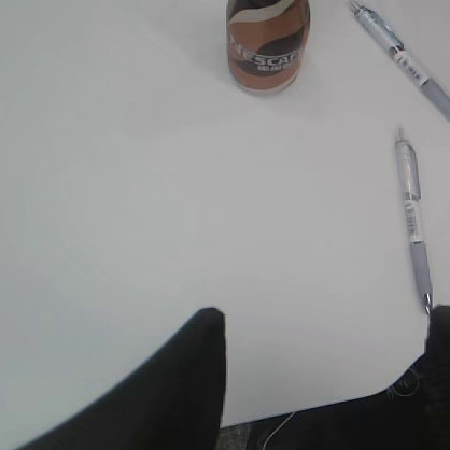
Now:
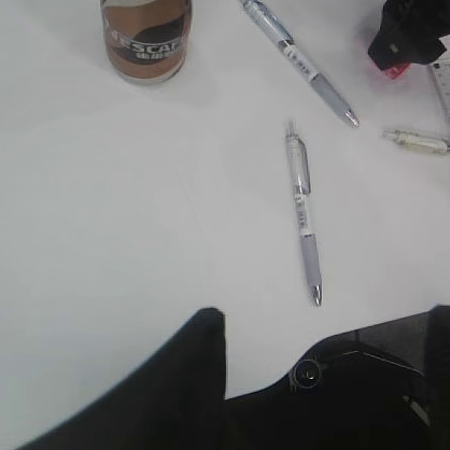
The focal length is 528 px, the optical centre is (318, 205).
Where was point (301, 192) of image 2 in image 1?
[411, 198]
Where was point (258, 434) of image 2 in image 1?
[356, 439]
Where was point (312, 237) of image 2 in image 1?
[422, 244]
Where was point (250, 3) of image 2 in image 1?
[361, 12]
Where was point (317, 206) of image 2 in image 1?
[427, 212]
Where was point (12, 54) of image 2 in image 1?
[145, 70]
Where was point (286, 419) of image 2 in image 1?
[384, 426]
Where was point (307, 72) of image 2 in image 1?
[417, 77]
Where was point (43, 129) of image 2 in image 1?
[172, 139]
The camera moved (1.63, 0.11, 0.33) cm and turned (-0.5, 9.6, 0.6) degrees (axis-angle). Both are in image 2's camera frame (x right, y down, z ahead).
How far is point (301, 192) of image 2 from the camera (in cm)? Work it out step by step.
In image 1: (411, 198)
Lens distortion: small
With the camera's turn undone = (411, 198) rotated by (0.5, -9.6, -0.6) degrees = (321, 193)
Shift in x = 321 − 301 = 20 px
Pixels from centre = 321 − 318 = 3 px
Depth = (focal length × move right − pixels from centre × move ahead) ÷ shift = (528 × 1.63 − 3 × 0.33) ÷ 20 = (860.64 − 0.99) ÷ 20 = 859.65 ÷ 20 = 43.0 cm
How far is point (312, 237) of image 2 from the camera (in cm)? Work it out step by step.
In image 1: (422, 244)
Lens distortion: small
With the camera's turn undone = (422, 244) rotated by (0.5, -9.6, -0.6) degrees = (333, 238)
Shift in x = 333 − 312 = 21 px
Pixels from centre = 333 − 318 = 15 px
Depth = (focal length × move right − pixels from centre × move ahead) ÷ shift = (528 × 1.63 − 15 × 0.33) ÷ 21 = (860.64 − 4.95) ÷ 21 = 855.69 ÷ 21 = 40.7 cm
